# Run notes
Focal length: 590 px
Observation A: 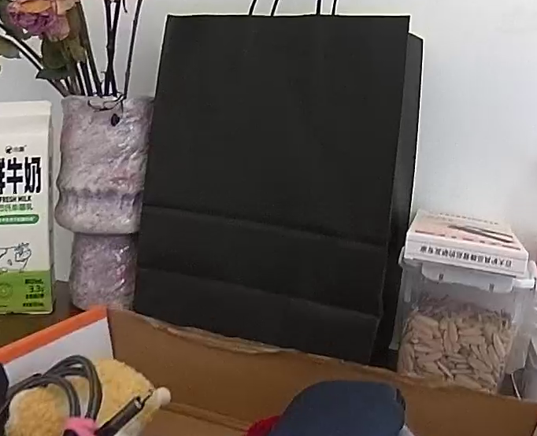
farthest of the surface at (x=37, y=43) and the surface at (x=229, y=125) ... The surface at (x=37, y=43)
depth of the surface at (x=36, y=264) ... 60.1 cm
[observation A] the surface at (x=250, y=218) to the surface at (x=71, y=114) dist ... 22.5 cm
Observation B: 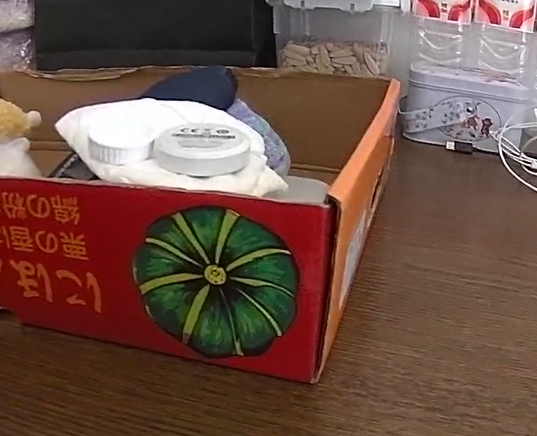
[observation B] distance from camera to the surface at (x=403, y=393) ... 20.1 cm
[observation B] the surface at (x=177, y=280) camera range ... 19.8 cm
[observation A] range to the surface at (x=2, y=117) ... 59.0 cm
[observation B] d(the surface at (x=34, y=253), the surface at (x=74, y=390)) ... 5.5 cm
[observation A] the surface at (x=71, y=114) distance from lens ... 59.4 cm
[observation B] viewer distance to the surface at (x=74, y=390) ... 19.8 cm
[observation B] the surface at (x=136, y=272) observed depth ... 20.2 cm
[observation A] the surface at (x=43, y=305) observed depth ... 60.8 cm
